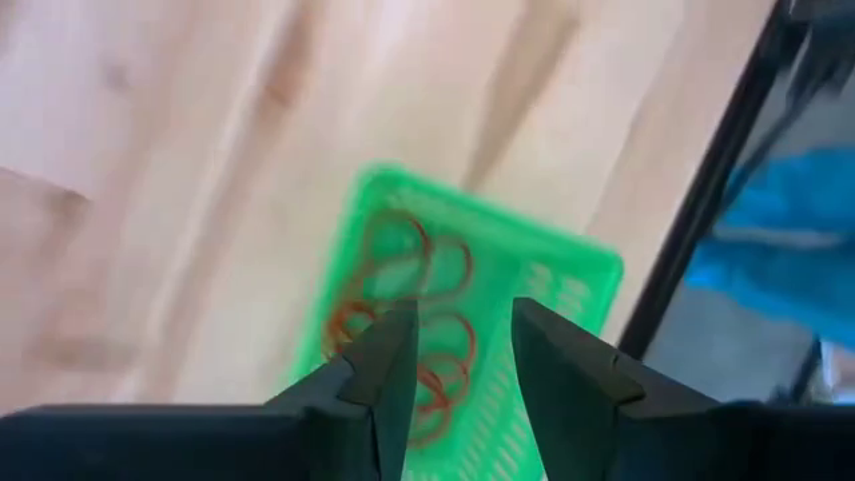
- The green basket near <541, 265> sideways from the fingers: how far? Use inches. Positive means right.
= 1.7
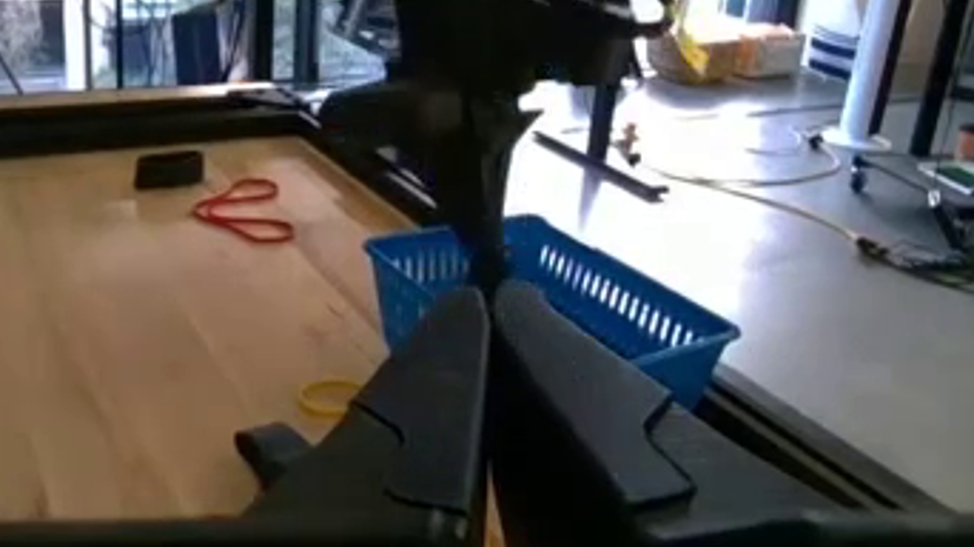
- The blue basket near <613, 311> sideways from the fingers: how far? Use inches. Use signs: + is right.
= 3.6
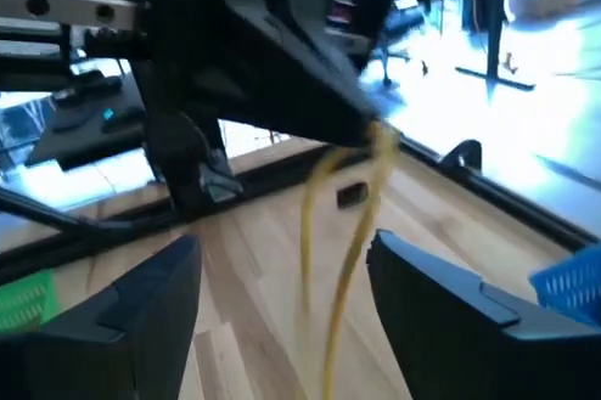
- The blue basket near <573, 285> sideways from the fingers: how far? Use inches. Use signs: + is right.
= 10.7
